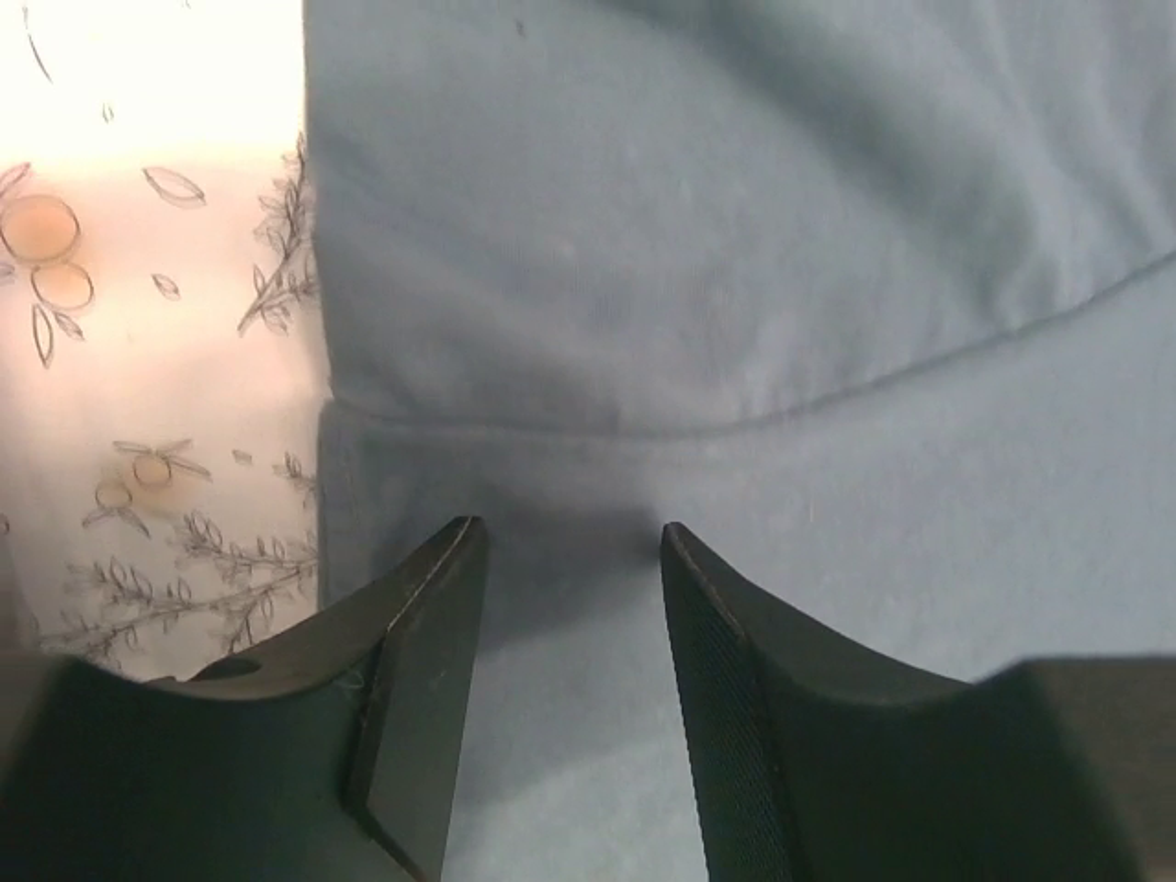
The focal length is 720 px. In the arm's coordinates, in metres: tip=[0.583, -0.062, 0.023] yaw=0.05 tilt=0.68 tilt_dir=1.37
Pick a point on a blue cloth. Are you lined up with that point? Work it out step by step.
Blue cloth: at (802, 280)
Where the gripper would land if it went straight down: (561, 525)
Offset right in the picture ≈ 0.052 m
Offset up in the picture ≈ 0.051 m
Picture right, in the arm's axes = (cos(yaw), sin(yaw)) = (cos(0.05), sin(0.05)) = (0.999, 0.050)
Picture up, in the arm's axes = (-sin(yaw), cos(yaw)) = (-0.050, 0.999)
Move = offset right · picture right + offset up · picture up = 0.052 · (0.999, 0.050) + 0.051 · (-0.050, 0.999) = (0.049, 0.054) m
Goal = tip + move = (0.583, -0.062) + (0.049, 0.054) = (0.632, -0.008) m
Distance to move = √(0.049² + 0.054²) = 0.073 m
Lined up (within 0.02 m)? 0.073 ≥ 0.02, so no
